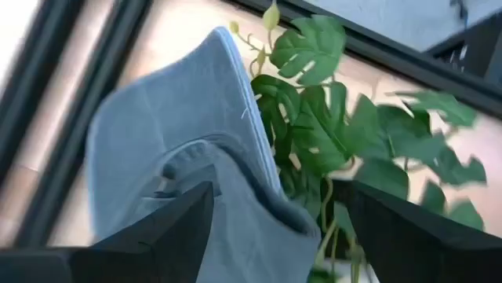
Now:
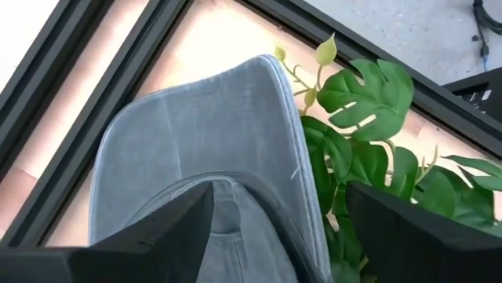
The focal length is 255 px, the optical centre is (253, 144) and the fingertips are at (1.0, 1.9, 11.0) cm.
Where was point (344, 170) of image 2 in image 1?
[295, 114]
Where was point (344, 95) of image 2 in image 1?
[289, 51]
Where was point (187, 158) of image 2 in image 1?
[167, 132]
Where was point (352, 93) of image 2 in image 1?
[295, 47]
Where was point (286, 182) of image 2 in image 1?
[243, 125]
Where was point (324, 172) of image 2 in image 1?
[281, 121]
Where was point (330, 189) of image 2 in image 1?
[287, 133]
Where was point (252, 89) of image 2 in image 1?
[213, 60]
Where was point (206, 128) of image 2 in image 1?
[181, 103]
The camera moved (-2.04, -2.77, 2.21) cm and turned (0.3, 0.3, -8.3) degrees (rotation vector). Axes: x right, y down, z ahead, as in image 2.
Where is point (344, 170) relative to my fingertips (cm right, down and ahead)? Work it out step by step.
In image 1: (295, 114)
Lens distortion: small
Without the rotation = (295, 114) rotated by (-0.3, -0.3, 8.3) degrees = (297, 122)
Disparity in y = 122 − 170 = -48 px
Pixels from centre = 122 − 144 = -22 px
Depth = (focal length × move down − pixels from centre × move ahead) ÷ disparity = (255 × (-2.77) − (-22) × 2.21) ÷ (-48) = (-706.35 − (-48.62)) ÷ (-48) = -657.73 ÷ (-48) = 13.7 cm
Right of the camera = (x − centre x) × depth ÷ focal length = (344 − 253) × 13.7 ÷ 255 = 4.9 cm
Down from the camera = (y − centre y) × depth ÷ focal length = (170 − 144) × 13.7 ÷ 255 = 1.4 cm
From the fingertips = (right, down, depth) − fingertips = (4.9, 1.4, 13.7) − (1.0, 1.9, 11.0) = (3.9, -0.5, 2.7) cm
Between the fingers? no
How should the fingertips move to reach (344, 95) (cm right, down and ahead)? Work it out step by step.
In image 1: (289, 51)
Lens distortion: small
Without the rotation = (289, 51) rotated by (-0.3, -0.3, 8.3) degrees = (300, 59)
Disparity in x = 300 − 344 = -44 px
Pixels from centre = 300 − 253 = 47 px
Depth = (focal length × move right − pixels from centre × move ahead) ÷ disparity = (255 × (-2.04) − 47 × 2.21) ÷ (-44) = (-520.2 − 103.87) ÷ (-44) = -624.07 ÷ (-44) = 14.2 cm
Right of the camera = (x − centre x) × depth ÷ focal length = (344 − 253) × 14.2 ÷ 255 = 5.1 cm
Down from the camera = (y − centre y) × depth ÷ focal length = (95 − 144) × 14.2 ÷ 255 = -2.7 cm
From the fingertips = (right, down, depth) − fingertips = (5.1, -2.7, 14.2) − (1.0, 1.9, 11.0) = (4.1, -4.6, 3.2) cm
Between the fingers? no
